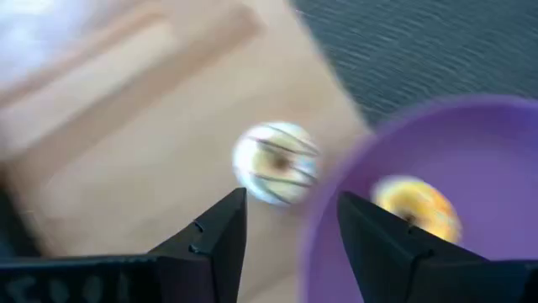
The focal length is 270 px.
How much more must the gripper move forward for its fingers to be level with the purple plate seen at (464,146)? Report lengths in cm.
6.4

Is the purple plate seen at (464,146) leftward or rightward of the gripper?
right

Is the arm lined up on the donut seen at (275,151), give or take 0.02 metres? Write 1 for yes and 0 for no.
1

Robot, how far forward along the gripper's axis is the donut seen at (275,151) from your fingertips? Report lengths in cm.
6.8

